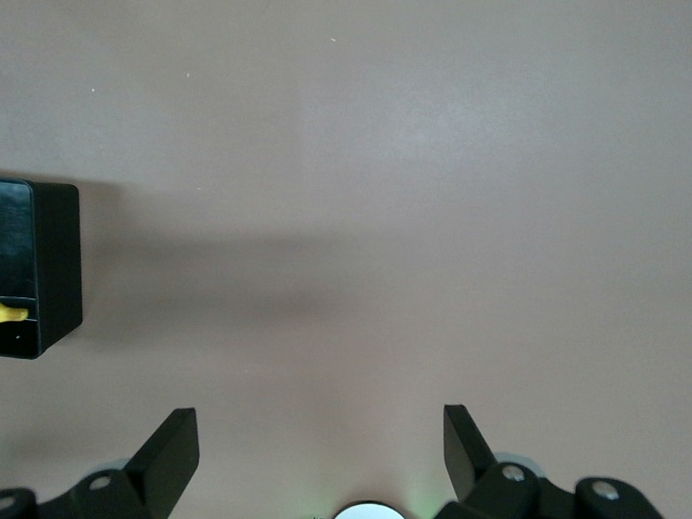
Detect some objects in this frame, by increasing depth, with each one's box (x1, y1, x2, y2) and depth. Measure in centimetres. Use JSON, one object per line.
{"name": "black plastic bin", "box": [0, 178, 82, 359], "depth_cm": 54.4}
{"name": "yellow object", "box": [0, 303, 29, 323], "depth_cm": 58.2}

